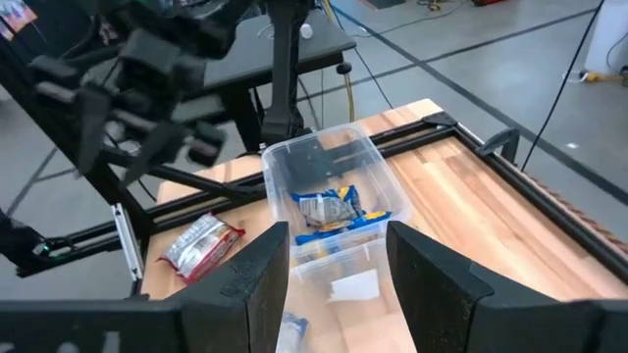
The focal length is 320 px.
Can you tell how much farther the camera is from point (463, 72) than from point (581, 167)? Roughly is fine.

1.0 m.

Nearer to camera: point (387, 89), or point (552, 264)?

Point (552, 264).

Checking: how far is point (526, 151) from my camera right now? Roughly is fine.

1.8 m.

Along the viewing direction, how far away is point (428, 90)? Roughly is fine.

2.6 m.

